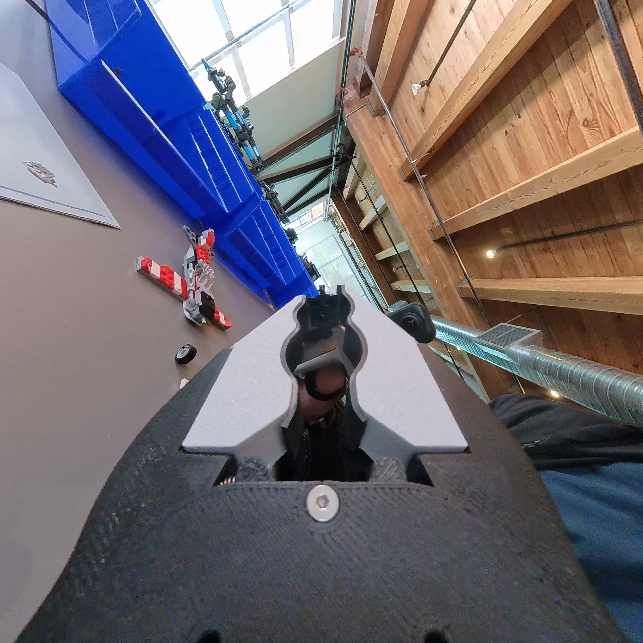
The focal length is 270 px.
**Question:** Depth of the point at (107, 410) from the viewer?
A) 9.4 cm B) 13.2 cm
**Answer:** B) 13.2 cm

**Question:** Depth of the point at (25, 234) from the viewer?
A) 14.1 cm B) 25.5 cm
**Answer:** A) 14.1 cm

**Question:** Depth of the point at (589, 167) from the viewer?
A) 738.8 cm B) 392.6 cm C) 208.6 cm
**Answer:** C) 208.6 cm

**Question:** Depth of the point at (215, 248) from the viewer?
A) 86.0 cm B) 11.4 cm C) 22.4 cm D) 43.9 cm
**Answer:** D) 43.9 cm

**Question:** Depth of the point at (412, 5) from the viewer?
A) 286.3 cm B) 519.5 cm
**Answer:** A) 286.3 cm

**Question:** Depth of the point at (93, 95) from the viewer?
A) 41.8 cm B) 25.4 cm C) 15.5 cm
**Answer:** B) 25.4 cm

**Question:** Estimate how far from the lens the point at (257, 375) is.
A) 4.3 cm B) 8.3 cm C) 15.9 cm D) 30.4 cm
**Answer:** B) 8.3 cm

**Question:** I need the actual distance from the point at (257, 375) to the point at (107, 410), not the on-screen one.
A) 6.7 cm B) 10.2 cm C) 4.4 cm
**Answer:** B) 10.2 cm

